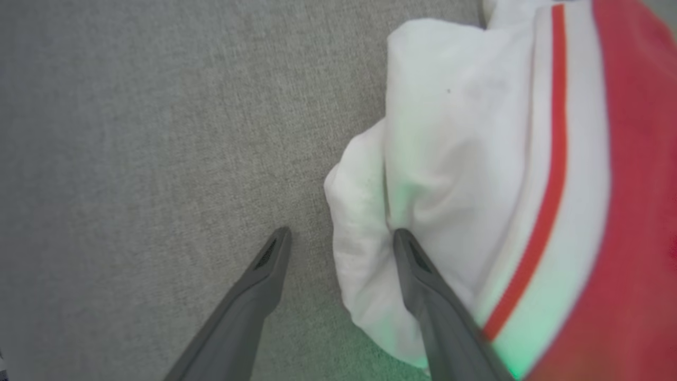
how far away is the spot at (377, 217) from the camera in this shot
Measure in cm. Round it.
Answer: The camera is 9 centimeters from the spot at (377, 217).
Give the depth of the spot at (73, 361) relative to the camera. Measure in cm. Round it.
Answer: 9 centimeters or so.
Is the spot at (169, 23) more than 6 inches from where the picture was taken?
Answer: no
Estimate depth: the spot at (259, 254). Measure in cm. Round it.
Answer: 9 centimeters or so.
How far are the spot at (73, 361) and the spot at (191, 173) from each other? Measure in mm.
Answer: The distance is about 86 millimeters.
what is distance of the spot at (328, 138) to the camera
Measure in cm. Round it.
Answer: That's 10 centimeters.
